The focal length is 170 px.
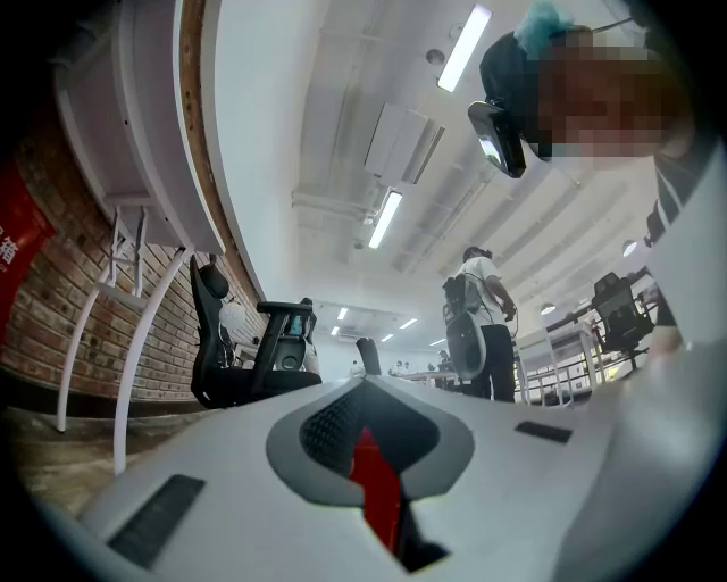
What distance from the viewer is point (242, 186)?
1.01m

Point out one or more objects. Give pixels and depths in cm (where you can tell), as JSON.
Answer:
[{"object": "person", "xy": [483, 319]}, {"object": "black office chair", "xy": [207, 350], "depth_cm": 52.1}]

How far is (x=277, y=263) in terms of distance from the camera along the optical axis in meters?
2.26

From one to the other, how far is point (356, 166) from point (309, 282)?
8.661 feet

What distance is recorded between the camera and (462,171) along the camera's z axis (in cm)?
208.6

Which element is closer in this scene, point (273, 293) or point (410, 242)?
point (273, 293)

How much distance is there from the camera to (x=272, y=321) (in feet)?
2.09

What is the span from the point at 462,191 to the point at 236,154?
10.009 feet

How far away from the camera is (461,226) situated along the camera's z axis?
2.98m

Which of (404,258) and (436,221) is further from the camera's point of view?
(404,258)

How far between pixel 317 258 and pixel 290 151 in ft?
7.68

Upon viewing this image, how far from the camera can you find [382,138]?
1531 millimetres

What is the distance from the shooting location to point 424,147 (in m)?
1.67

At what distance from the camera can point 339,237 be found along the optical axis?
321.4cm

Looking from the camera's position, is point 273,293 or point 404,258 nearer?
point 273,293

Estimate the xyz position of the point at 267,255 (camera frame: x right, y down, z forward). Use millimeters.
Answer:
(-1114, -425, 1859)

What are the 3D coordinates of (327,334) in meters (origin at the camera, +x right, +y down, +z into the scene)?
(-1.060, 1.357, 5.180)

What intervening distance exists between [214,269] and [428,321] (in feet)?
17.26
